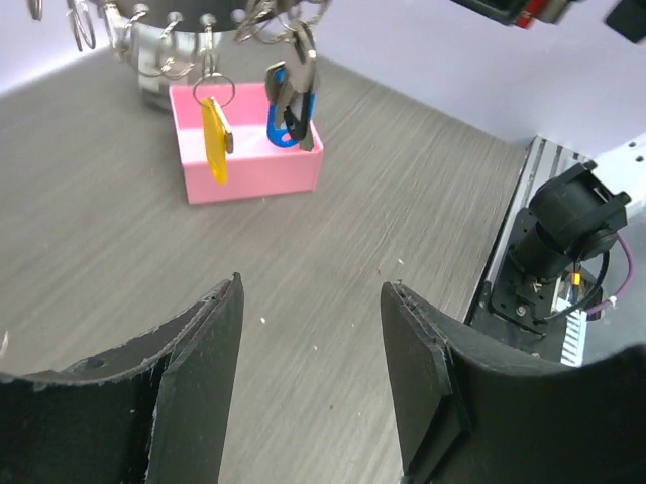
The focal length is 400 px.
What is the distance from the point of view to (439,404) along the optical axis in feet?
0.27

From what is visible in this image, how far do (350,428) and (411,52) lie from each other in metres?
0.62

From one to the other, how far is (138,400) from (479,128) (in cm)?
76.2

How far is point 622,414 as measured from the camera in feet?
0.13

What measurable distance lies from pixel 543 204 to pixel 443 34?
0.38 m

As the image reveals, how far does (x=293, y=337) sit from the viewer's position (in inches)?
16.18

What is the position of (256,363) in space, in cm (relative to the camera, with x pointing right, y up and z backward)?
(-6.6, -11.7, -38.8)

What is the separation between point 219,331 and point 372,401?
312 mm

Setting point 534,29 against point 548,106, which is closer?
point 534,29

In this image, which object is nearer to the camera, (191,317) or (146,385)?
(146,385)

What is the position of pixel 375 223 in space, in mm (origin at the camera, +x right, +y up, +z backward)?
(69, 28, -525)

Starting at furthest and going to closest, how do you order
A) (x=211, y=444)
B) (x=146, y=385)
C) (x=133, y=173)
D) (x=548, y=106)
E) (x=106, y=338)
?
(x=548, y=106)
(x=133, y=173)
(x=106, y=338)
(x=211, y=444)
(x=146, y=385)

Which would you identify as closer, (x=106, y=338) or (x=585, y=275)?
(x=106, y=338)

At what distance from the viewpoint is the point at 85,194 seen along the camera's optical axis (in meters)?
0.48

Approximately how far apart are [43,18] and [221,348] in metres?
0.71

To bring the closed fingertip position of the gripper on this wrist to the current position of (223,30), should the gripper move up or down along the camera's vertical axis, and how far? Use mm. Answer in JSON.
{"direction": "up", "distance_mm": 100}

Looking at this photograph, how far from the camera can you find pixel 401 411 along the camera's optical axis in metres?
0.12

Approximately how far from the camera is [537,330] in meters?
0.45

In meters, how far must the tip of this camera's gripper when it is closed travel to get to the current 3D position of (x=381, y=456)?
0.28

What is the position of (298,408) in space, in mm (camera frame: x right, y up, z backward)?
(-24, -154, -369)

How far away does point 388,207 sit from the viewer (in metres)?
0.55

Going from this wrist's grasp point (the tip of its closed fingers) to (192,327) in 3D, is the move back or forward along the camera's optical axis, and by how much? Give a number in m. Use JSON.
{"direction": "back", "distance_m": 0.051}

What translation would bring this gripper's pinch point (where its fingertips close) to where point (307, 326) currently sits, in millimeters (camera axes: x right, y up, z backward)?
(-14, -69, -271)

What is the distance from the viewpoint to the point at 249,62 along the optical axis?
71.1 centimetres

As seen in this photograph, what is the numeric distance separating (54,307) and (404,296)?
15.76 inches

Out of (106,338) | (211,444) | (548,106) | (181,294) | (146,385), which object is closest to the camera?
(146,385)

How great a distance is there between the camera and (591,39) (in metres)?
0.56
